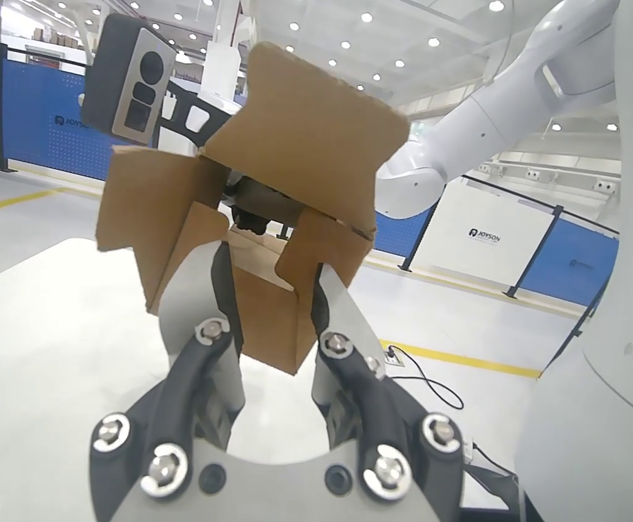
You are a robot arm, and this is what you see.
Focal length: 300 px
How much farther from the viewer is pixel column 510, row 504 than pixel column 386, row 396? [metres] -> 0.55
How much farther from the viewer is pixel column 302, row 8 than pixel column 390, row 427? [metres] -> 4.62
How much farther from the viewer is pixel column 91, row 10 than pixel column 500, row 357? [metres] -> 1.65
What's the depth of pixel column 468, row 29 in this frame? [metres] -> 4.45
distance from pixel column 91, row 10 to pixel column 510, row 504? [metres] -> 6.48
